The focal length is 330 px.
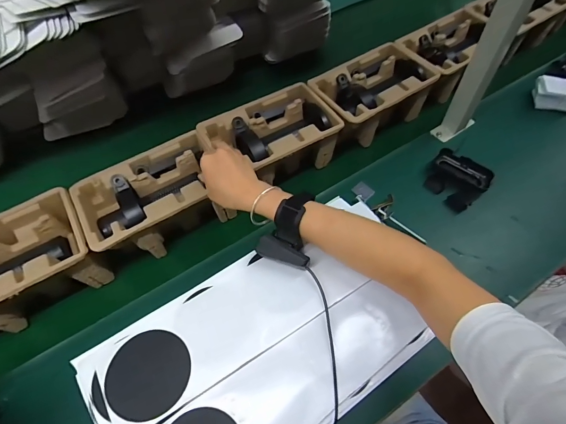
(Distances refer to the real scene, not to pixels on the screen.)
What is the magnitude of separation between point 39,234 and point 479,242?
0.70m

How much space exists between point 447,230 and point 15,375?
70.2 centimetres

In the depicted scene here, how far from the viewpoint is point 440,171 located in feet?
1.96

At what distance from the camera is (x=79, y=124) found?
723 millimetres

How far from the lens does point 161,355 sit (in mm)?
386

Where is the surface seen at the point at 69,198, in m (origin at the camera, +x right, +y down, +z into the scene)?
(-0.327, -0.020, 0.525)

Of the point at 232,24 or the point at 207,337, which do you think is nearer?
the point at 207,337

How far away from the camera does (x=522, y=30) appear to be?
2.277 feet

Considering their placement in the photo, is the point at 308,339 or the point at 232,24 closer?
the point at 308,339

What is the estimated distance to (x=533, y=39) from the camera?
0.78m

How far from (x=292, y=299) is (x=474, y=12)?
746 mm

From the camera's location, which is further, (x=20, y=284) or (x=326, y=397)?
(x=20, y=284)

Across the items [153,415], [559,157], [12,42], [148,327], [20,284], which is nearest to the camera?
[153,415]

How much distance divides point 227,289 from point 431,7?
1.36 metres

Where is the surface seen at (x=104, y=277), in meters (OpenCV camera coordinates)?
(-0.286, 0.107, 0.540)

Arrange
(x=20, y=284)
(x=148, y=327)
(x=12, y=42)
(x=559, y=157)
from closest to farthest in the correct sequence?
(x=148, y=327)
(x=20, y=284)
(x=12, y=42)
(x=559, y=157)

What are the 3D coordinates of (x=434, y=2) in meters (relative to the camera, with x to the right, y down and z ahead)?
(0.577, -0.795, 1.240)

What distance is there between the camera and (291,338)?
0.40 metres

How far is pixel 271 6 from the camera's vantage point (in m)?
0.75

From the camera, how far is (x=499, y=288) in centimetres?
49.1

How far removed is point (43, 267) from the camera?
0.46 m

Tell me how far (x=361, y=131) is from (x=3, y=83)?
0.73m

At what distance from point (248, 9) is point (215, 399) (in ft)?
2.55
